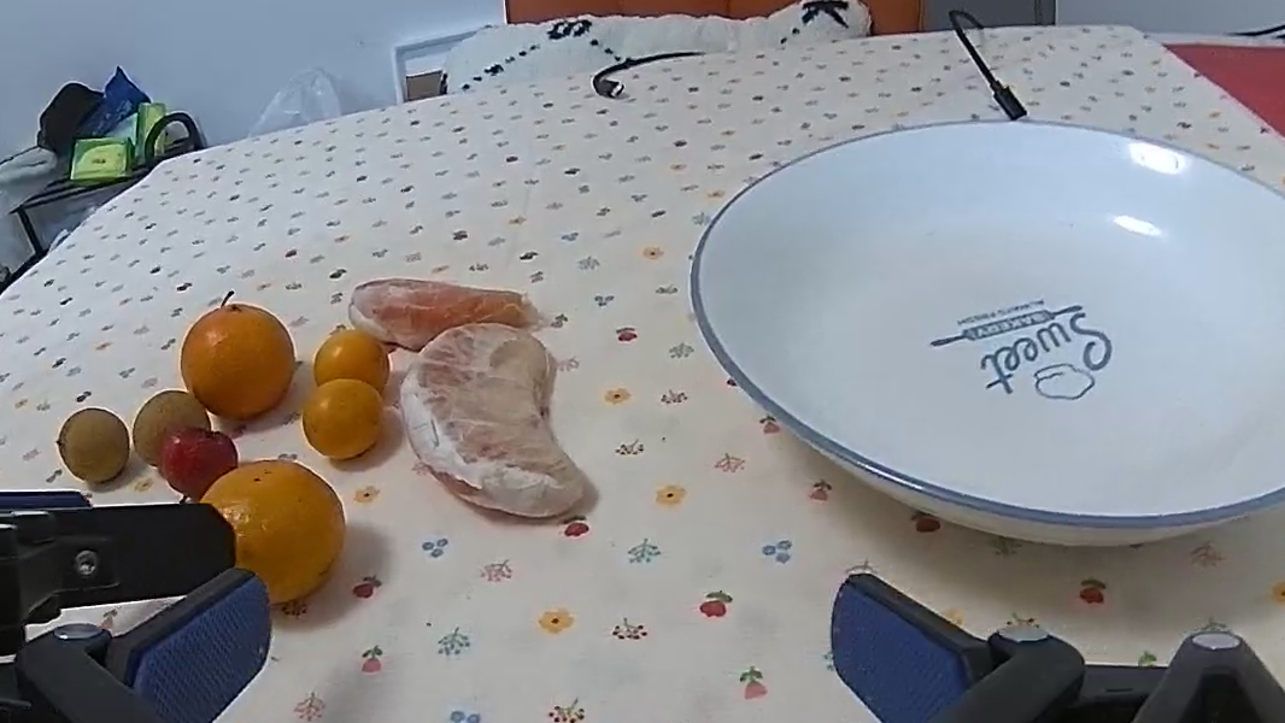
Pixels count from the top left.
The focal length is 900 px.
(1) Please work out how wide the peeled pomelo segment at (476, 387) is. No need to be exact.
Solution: 4 cm.
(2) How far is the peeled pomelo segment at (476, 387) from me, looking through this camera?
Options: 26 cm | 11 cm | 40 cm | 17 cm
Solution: 26 cm
